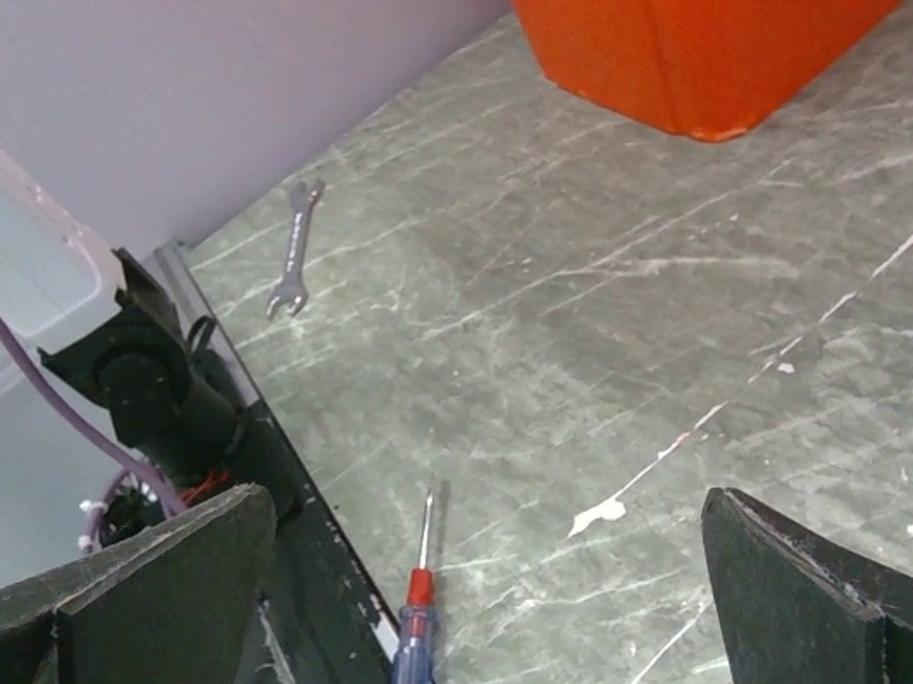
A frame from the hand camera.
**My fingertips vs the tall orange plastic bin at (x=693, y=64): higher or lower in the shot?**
lower

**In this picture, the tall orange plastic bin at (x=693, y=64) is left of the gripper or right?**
right

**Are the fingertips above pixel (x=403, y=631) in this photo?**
yes

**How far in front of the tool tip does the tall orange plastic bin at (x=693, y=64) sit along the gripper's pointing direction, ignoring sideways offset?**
around 40.9 centimetres

